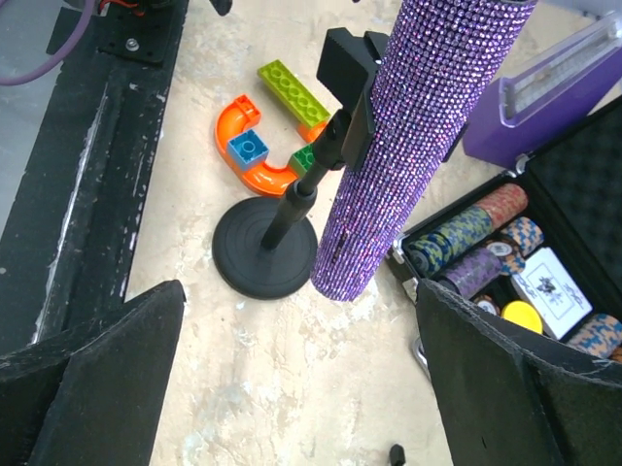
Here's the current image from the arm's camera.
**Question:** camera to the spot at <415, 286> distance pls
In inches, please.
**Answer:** 17.3

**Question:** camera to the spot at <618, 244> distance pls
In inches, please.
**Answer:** 19.5

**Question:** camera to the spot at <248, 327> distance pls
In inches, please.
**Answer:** 16.2

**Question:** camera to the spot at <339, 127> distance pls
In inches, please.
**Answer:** 9.0

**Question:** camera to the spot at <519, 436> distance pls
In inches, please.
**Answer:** 3.1

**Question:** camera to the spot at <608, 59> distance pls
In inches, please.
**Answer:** 16.7

